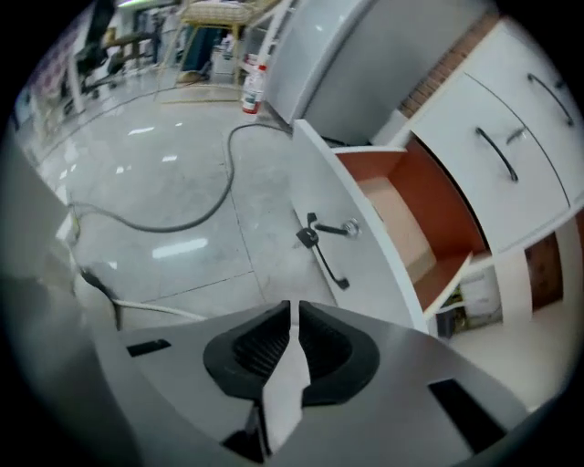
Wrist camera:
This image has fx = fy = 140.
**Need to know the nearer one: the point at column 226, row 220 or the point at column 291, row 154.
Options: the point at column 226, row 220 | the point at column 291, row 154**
the point at column 226, row 220

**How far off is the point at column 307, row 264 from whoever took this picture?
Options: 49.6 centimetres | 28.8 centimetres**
28.8 centimetres

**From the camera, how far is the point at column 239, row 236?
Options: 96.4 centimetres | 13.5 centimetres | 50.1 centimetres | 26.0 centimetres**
26.0 centimetres

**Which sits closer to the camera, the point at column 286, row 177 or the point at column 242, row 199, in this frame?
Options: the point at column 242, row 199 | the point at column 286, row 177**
the point at column 242, row 199

